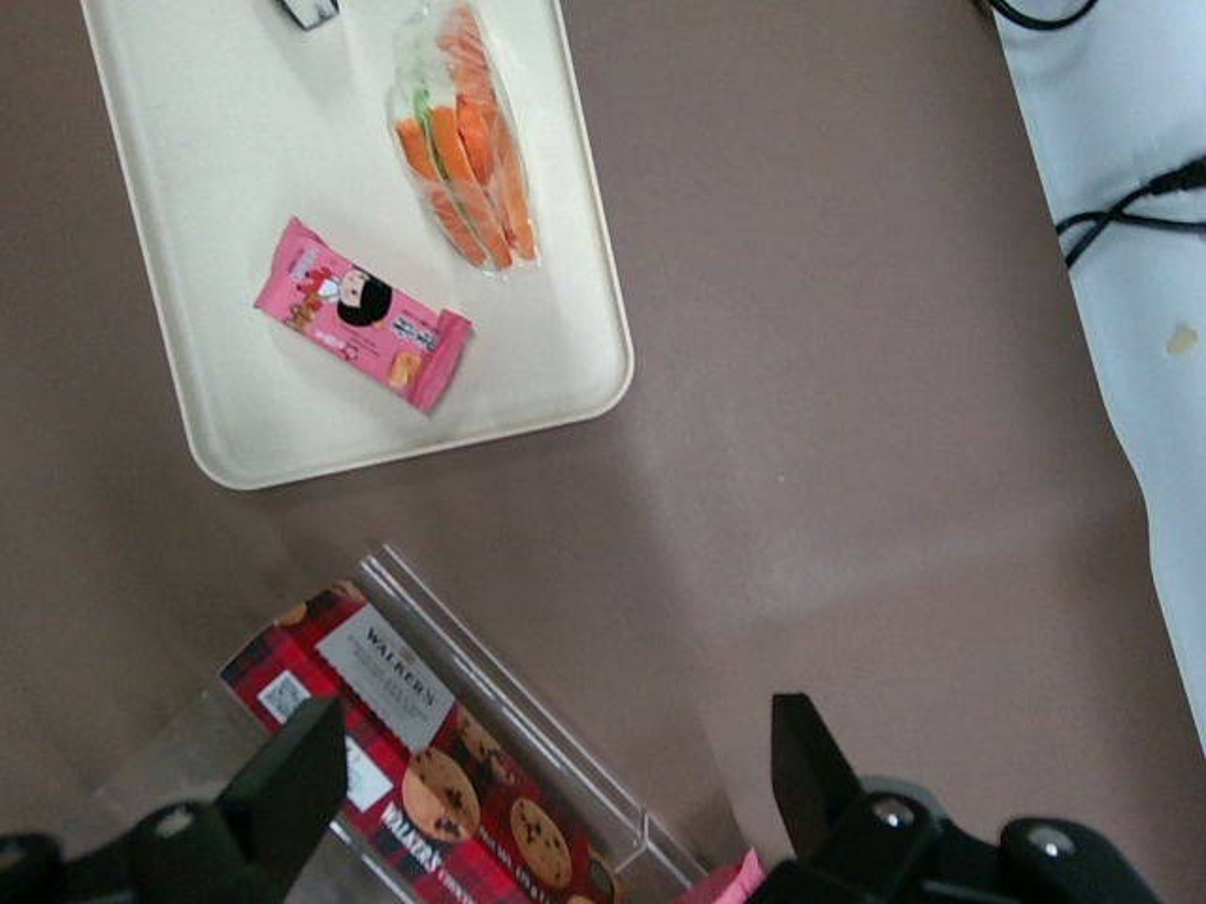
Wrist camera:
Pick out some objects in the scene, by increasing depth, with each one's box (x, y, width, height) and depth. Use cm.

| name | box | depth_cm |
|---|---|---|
| orange wrapped snack | [390, 0, 149, 271] | 32.6 |
| red plaid cookie package | [220, 548, 483, 356] | 35.4 |
| pink snack packet | [254, 217, 217, 197] | 39.5 |
| clear plastic container | [64, 546, 641, 358] | 40.3 |
| white tray | [83, 0, 550, 490] | 42.3 |

